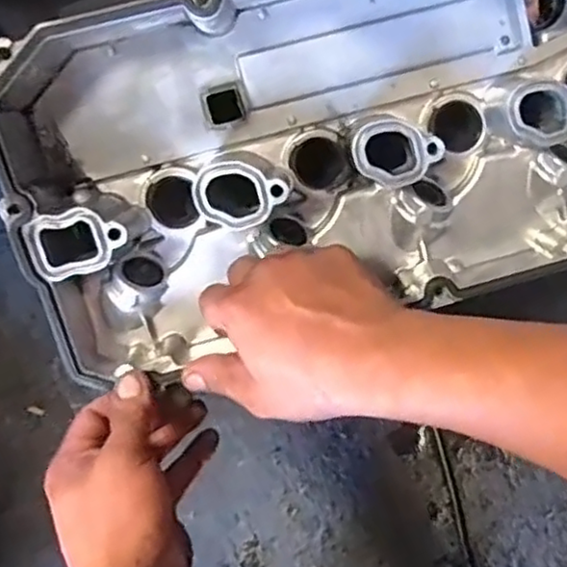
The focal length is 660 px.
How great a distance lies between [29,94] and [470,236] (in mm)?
307

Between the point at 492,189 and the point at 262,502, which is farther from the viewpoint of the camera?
the point at 262,502

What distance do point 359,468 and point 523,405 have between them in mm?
407

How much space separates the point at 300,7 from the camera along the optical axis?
42.7cm

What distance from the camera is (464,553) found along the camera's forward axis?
0.674 metres

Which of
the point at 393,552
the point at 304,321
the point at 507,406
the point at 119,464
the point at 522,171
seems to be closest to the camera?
the point at 507,406

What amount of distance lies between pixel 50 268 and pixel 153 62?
14.6 cm

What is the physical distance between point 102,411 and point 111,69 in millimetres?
217

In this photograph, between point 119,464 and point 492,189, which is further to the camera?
point 492,189

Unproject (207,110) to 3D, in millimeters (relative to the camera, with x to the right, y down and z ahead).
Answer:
(-49, -117, 442)

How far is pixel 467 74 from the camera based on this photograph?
1.421 ft

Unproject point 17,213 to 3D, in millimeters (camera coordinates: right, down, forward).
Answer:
(-155, -44, 417)

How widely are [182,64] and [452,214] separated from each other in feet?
0.681

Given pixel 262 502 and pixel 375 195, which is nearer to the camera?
pixel 375 195

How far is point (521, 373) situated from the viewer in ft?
1.010

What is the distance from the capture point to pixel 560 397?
0.981 feet

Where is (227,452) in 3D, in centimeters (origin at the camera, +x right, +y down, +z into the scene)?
(-5.2, 16.9, 71.0)

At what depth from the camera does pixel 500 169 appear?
437 millimetres

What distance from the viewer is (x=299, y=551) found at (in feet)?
2.267

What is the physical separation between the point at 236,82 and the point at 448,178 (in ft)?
0.523

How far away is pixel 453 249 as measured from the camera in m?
0.450

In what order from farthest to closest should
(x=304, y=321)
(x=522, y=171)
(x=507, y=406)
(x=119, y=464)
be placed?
(x=522, y=171)
(x=119, y=464)
(x=304, y=321)
(x=507, y=406)

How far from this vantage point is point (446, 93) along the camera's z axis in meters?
0.440
